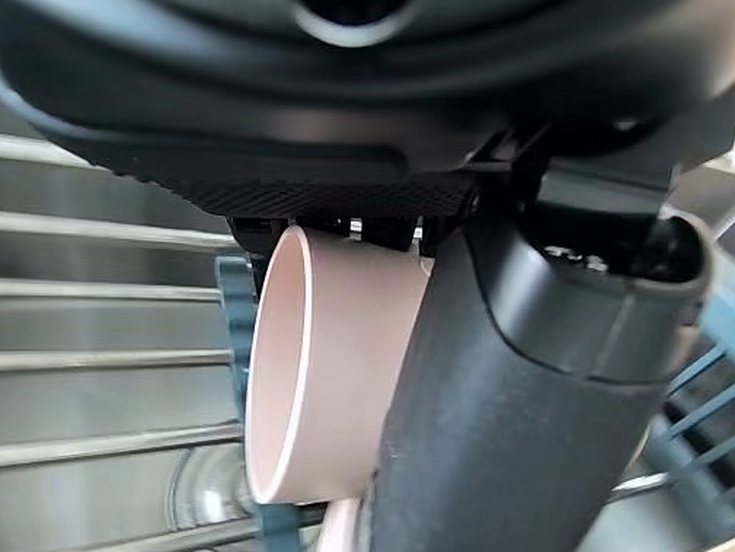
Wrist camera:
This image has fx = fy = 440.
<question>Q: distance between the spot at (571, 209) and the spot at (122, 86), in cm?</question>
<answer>Approx. 6.0 cm</answer>
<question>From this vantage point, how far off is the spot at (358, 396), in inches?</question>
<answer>Approx. 3.6 in</answer>
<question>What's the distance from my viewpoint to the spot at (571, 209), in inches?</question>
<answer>Approx. 2.5 in</answer>
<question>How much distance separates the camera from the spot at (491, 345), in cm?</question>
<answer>Approx. 6.5 cm</answer>
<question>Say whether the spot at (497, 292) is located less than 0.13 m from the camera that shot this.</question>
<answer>Yes</answer>
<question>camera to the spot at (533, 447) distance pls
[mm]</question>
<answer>Approx. 68 mm</answer>
